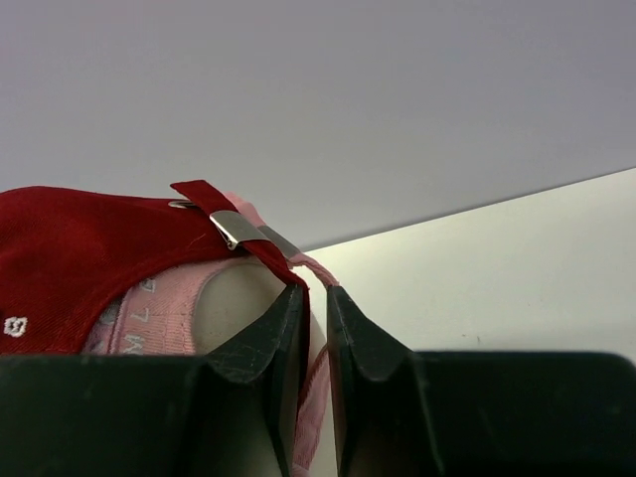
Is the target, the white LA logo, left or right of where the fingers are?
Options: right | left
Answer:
left
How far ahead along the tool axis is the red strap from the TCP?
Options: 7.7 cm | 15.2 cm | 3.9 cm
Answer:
3.9 cm
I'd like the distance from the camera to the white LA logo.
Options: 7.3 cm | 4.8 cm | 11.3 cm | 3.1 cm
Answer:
11.3 cm
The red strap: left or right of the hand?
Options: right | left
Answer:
left
